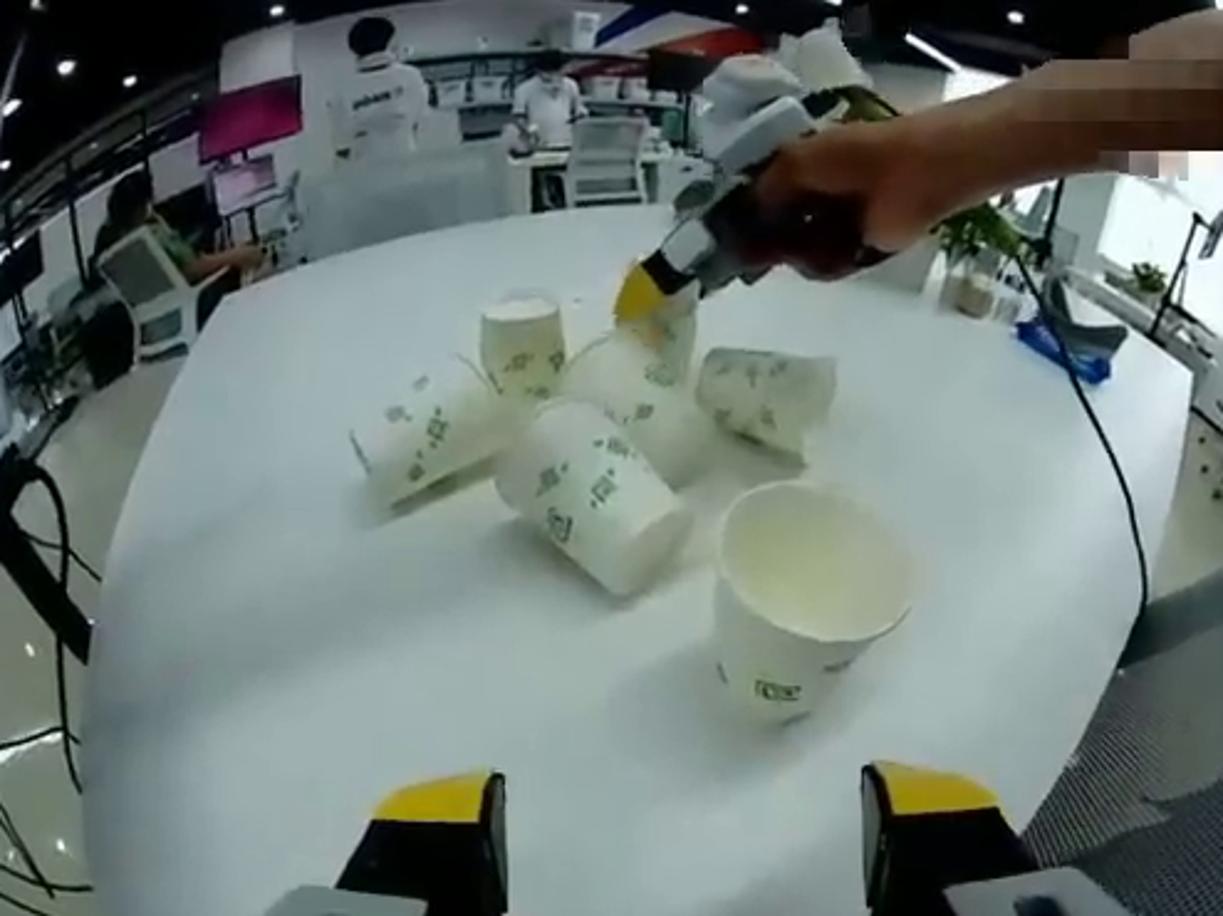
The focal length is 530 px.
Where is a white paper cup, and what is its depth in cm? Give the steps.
Pixel: (771, 397)
Edges: (749, 437), (777, 355)
Size in pixels = sqrt((777 - 749)**2 + (437 - 355)**2) = 87 px
True size ~ 5.8 cm
Distance from the camera = focal length * true size / size in pixels = 530 * 5.8 / 87 = 35.3 cm
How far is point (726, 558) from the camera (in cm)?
18.5
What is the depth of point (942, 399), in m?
0.457
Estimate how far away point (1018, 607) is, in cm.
27.1
